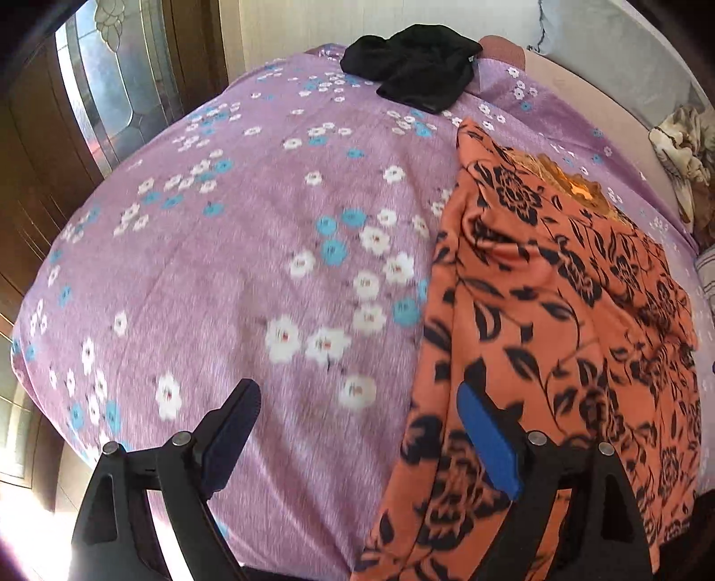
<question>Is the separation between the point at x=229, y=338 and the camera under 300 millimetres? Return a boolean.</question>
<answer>true</answer>
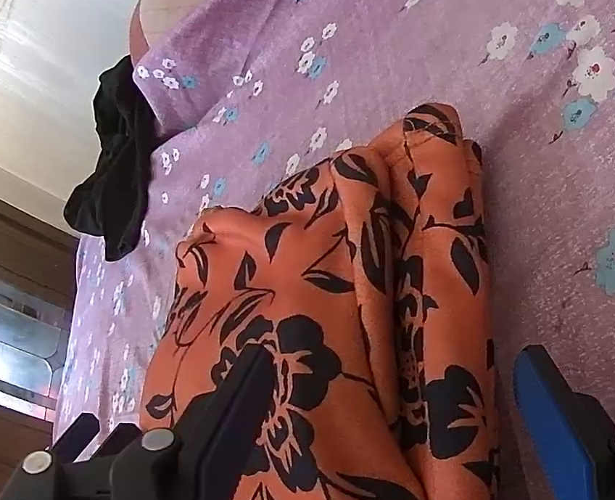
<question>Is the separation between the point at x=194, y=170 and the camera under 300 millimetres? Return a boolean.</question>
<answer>false</answer>
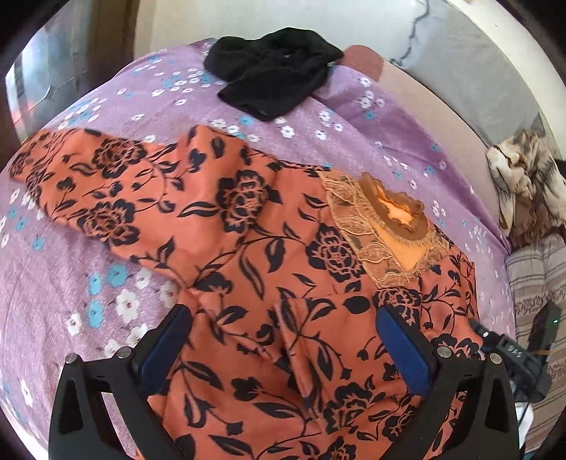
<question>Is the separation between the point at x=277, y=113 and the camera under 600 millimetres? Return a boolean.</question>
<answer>true</answer>
